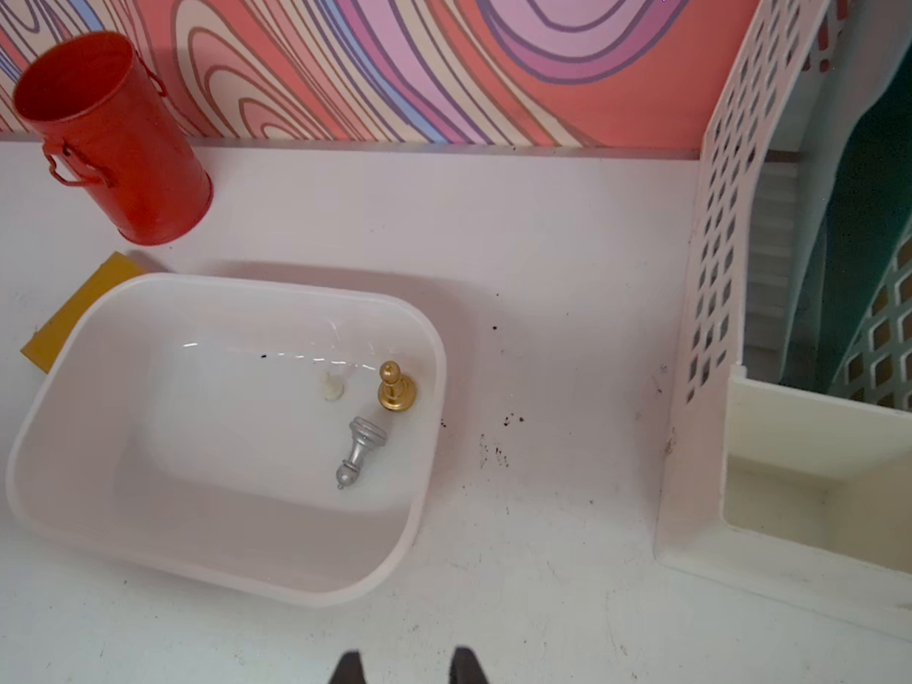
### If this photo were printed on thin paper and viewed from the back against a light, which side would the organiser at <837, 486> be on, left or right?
left

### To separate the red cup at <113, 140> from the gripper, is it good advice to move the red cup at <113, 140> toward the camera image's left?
yes

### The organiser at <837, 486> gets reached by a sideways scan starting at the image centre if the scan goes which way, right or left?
right

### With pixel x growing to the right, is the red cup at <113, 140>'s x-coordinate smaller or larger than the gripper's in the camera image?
smaller

